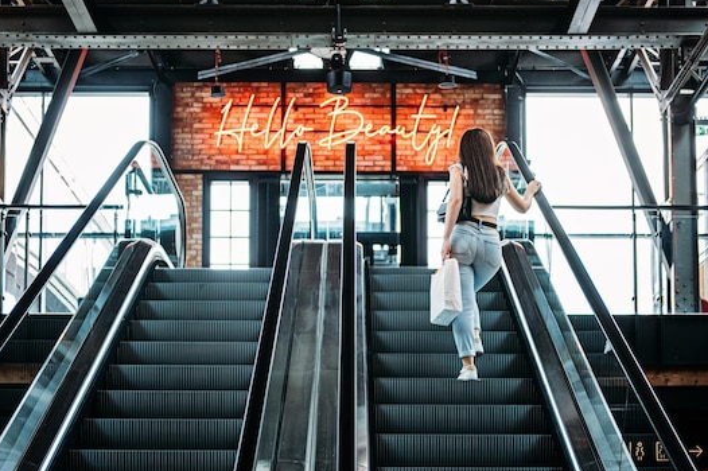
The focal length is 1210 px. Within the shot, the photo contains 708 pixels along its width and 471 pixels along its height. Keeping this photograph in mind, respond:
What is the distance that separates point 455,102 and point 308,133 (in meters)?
2.27

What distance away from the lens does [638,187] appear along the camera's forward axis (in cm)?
1447

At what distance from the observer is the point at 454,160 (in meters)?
17.9

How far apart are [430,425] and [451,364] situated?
2.51ft

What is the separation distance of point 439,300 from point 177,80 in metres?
11.6

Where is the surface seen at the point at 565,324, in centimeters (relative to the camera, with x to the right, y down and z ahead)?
(144, 61, 823)

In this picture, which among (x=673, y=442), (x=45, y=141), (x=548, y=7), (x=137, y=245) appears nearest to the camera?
(x=673, y=442)

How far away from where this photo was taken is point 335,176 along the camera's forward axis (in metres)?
18.1

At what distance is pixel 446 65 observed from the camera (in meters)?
15.9

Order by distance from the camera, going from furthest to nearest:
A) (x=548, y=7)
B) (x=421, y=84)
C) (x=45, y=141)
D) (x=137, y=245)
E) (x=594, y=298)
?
(x=421, y=84), (x=45, y=141), (x=548, y=7), (x=137, y=245), (x=594, y=298)

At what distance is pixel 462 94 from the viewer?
18.4m

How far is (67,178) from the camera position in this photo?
18.8m

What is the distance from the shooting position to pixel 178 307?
9.35 metres

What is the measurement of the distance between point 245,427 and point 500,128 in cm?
1304

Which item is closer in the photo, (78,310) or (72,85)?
(78,310)

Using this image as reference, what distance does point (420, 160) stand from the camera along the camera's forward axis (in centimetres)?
1811

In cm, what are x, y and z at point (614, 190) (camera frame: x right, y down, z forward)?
(406, -70, 1888)

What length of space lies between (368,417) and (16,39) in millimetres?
6922

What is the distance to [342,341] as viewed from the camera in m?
6.50

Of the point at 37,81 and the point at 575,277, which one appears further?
the point at 37,81

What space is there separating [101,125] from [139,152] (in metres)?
8.07

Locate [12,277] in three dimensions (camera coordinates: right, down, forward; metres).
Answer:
(-3.48, 0.43, 12.33)

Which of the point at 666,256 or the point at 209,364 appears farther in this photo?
the point at 666,256
